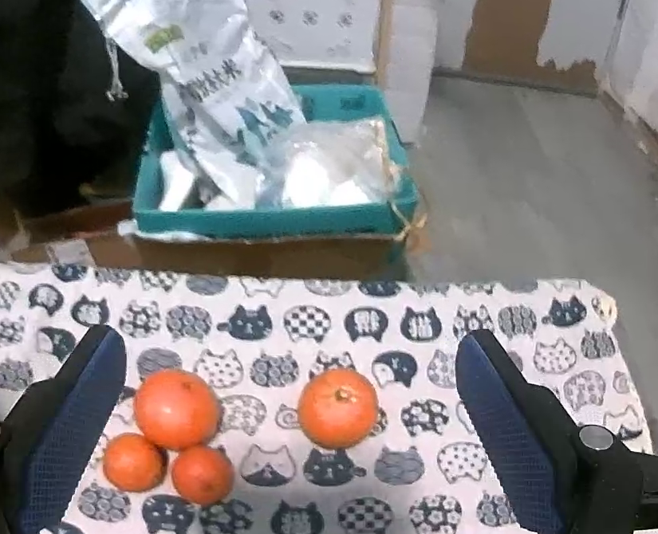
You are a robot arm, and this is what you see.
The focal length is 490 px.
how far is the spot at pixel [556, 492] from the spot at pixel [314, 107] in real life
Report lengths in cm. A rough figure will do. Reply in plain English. From the spot at pixel [314, 107] to the spot at pixel [556, 492] it is 73cm.
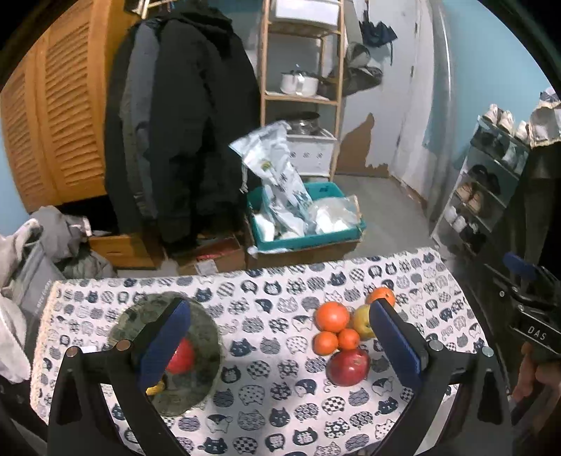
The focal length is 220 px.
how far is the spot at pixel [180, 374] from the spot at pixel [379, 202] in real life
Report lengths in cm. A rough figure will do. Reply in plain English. From the spot at pixel [379, 202] to the spot at pixel [180, 374] it is 160cm.
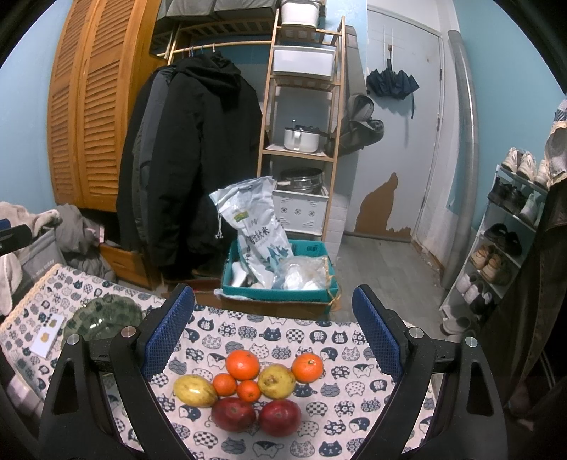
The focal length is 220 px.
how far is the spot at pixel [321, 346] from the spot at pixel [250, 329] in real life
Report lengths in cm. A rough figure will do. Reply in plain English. From the spot at pixel [250, 329] to the spot at pixel [321, 346] it is 16cm.
